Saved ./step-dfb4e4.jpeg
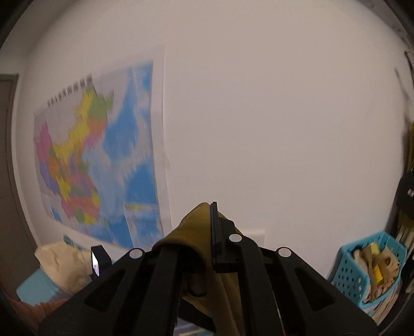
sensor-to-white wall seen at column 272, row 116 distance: 35 centimetres.
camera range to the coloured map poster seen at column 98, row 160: 45 centimetres.
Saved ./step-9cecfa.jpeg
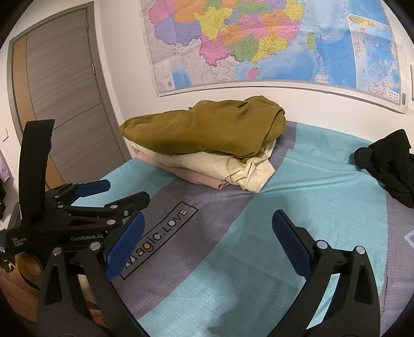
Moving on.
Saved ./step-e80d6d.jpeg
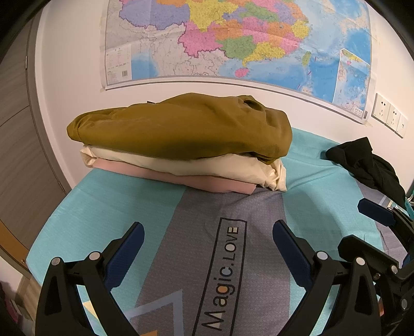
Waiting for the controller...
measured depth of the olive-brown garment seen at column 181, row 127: 21 centimetres.
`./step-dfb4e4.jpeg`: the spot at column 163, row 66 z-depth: 37 centimetres.
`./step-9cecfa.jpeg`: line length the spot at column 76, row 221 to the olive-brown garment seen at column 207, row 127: 23 centimetres.
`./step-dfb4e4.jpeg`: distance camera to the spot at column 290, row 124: 35 centimetres.
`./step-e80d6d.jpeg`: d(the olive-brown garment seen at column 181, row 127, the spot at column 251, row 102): 16 centimetres.
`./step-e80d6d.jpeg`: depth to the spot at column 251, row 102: 28 centimetres.
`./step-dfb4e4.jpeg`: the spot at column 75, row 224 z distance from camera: 54 centimetres.
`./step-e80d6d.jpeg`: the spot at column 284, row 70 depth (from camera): 31 centimetres.
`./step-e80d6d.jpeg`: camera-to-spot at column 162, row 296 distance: 12 centimetres.
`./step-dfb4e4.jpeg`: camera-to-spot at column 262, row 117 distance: 35 centimetres.
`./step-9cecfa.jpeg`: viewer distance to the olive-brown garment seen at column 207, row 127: 26 centimetres.
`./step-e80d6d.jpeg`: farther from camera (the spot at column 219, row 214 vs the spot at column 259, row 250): The spot at column 219, row 214.
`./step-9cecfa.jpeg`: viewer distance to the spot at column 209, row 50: 40 centimetres.
